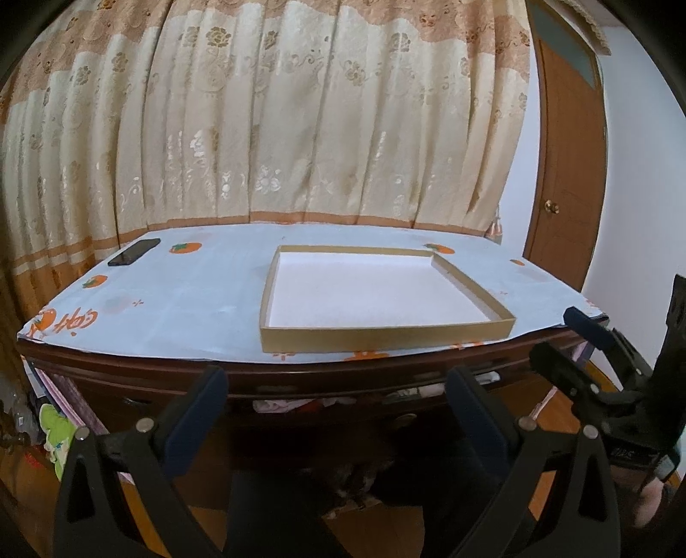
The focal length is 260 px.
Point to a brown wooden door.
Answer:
(565,171)

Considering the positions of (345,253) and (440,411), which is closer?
(440,411)

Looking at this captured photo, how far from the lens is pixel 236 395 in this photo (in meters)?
0.253

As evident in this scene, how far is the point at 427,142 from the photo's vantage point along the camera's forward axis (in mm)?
684

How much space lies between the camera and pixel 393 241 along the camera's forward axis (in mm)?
657

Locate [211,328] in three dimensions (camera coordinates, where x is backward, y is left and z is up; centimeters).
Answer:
(-27.4, 14.1, -3.9)

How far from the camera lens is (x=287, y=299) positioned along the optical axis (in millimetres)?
348

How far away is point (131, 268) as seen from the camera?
1.342ft

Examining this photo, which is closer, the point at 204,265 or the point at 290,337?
the point at 290,337

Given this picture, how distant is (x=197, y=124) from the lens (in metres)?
0.530

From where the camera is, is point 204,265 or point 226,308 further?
point 204,265

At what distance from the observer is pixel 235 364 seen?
0.232 m

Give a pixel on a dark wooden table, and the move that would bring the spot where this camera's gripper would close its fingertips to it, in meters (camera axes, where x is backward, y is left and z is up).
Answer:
(128, 368), offset (-0.077, 0.221, -0.045)

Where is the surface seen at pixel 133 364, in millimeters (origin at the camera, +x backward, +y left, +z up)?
(-210, 213, -75)

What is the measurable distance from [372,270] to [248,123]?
52.5 cm

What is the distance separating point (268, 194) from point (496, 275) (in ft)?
2.060

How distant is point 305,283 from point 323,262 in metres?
0.090

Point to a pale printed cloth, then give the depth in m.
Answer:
[193,300], 0.325 m

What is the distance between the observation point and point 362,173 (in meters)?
0.715

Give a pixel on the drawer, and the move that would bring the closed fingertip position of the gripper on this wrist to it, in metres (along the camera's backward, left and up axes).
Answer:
[325,401], offset (-0.155, 0.011, -0.090)

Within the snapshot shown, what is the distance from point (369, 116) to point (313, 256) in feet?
1.604
